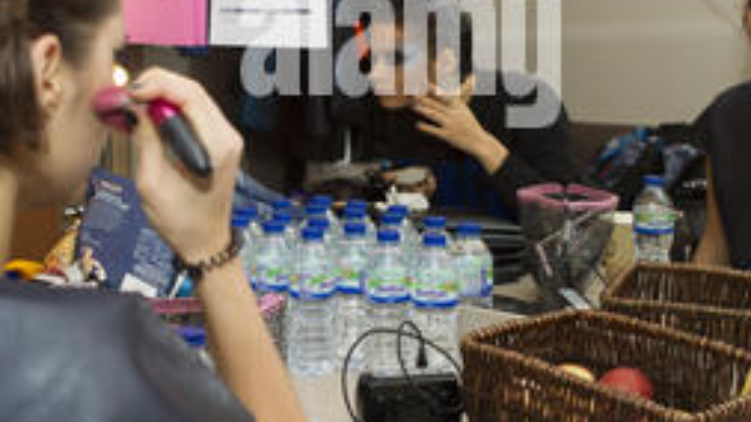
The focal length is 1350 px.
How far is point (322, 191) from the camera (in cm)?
197.4
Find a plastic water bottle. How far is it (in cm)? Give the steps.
Location: (313, 307)
Endpoints: (310, 375), (313, 227)
Size in the image = sqrt((313 - 310)^2 + (375 - 227)^2) = 148 px
Physical size ≈ 19.8 cm
Distance = focal length * physical size / size in the image = 1350 * 19.8 / 148 = 180.6 cm
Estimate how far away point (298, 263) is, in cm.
183.4
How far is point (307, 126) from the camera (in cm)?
198.2
